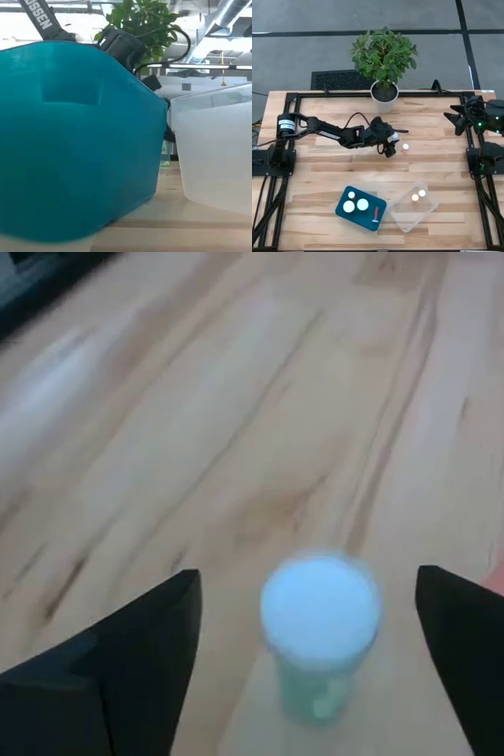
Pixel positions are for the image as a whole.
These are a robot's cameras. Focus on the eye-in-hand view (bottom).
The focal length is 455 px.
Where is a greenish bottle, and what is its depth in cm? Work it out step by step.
Position in the image: (319, 630)
Endpoints: (268, 647), (377, 631)
Span in pixels = √((377 - 268)² + (647 - 631)²) = 110 px
Actual span ≈ 2.3 cm
Distance from the camera = focal length · actual span / span in pixels = 455 · 2.3 / 110 = 9.5 cm
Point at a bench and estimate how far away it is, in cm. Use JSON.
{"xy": [231, 434], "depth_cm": 22.0}
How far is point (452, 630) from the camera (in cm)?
8.7
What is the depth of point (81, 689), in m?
0.06
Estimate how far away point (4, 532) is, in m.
0.19
